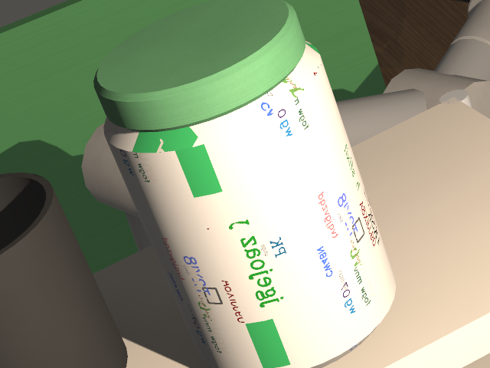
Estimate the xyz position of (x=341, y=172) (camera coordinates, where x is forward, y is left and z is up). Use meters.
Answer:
(0.477, -0.034, 0.004)

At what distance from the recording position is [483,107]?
1061 mm

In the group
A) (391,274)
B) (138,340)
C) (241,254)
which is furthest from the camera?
(138,340)

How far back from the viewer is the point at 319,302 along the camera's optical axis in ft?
1.573

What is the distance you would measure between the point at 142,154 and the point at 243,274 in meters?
0.055

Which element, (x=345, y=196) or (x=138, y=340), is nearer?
(x=345, y=196)

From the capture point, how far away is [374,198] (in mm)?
591

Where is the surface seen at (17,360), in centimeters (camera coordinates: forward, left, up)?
(50.0, 8.4, -6.5)

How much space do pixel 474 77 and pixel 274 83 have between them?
2.173 ft

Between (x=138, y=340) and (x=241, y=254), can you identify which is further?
(x=138, y=340)

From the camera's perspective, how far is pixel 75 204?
1.520 meters

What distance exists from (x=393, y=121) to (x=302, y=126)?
59.7cm

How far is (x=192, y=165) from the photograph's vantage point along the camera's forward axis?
1.480 ft

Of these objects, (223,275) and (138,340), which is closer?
(223,275)

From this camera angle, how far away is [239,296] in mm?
476

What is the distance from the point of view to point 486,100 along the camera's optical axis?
1.062 m

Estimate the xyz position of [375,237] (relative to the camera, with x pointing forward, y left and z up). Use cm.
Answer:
(50.0, -4.8, -2.0)

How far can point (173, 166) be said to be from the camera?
1.488 feet

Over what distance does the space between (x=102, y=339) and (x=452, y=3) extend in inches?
141.76

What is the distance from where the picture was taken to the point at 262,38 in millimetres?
454

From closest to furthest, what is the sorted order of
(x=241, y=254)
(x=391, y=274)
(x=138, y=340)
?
(x=241, y=254), (x=391, y=274), (x=138, y=340)

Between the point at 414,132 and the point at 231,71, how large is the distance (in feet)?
0.681

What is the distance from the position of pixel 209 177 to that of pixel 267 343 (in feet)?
0.232
